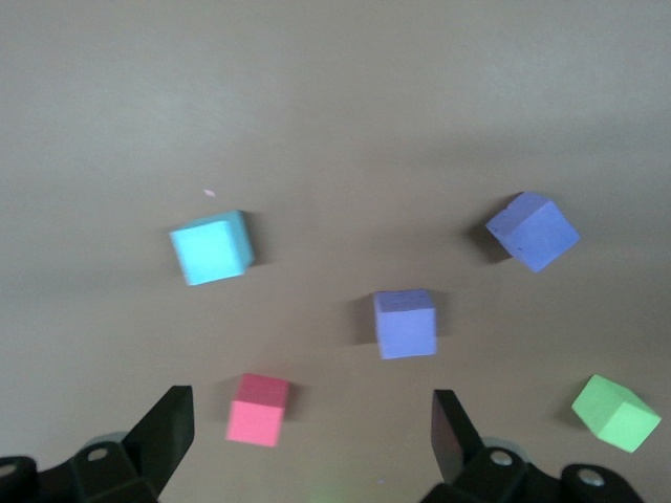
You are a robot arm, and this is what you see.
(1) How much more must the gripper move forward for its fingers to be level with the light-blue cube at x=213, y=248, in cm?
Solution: 27 cm.
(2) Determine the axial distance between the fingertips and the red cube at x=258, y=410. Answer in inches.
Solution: 12 in.
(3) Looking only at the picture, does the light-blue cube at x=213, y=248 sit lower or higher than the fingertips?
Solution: Higher.
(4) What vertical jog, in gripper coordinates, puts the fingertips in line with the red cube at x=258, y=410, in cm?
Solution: 15 cm down.
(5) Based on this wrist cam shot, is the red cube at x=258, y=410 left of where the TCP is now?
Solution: Yep.
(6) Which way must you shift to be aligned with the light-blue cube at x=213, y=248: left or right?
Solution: Left.
